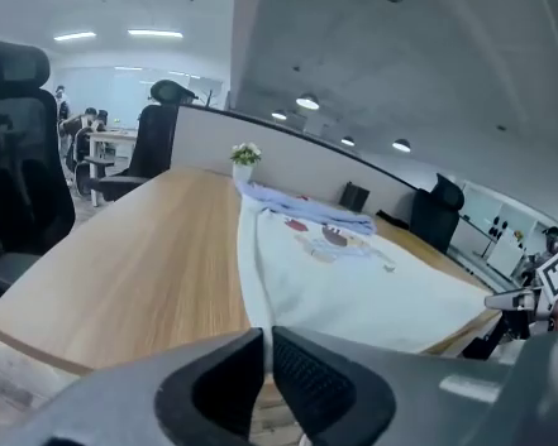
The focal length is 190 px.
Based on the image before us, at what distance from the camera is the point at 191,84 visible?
156.81 inches

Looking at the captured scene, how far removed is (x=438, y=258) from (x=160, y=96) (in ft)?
5.456

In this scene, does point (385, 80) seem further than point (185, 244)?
Yes

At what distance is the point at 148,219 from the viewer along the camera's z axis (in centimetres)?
26.3

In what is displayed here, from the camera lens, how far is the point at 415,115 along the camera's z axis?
4.245m

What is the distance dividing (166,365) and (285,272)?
199mm

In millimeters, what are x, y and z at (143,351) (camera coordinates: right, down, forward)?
(-94, 90, 97)

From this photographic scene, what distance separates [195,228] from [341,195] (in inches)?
33.49

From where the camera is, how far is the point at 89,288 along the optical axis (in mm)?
119

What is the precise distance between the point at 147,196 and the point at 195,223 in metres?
0.146

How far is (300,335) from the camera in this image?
0.089 metres

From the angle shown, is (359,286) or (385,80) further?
(385,80)

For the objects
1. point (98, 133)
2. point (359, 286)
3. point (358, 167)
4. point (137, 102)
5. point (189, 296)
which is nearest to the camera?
point (189, 296)

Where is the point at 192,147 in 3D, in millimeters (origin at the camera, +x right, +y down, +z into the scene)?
(-349, -319, 718)

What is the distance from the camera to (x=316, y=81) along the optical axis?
4.392m

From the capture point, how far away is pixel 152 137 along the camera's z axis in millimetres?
881

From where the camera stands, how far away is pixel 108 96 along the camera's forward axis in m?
3.177

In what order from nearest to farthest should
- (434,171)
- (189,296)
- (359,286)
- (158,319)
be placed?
(158,319) < (189,296) < (359,286) < (434,171)

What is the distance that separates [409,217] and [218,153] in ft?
4.097

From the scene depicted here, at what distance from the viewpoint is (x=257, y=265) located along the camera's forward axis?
9.58 inches

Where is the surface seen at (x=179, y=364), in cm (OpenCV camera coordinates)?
(-4.0, 5.8, 6.0)

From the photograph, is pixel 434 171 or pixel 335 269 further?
pixel 434 171

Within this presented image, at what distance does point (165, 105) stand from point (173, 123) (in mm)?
247
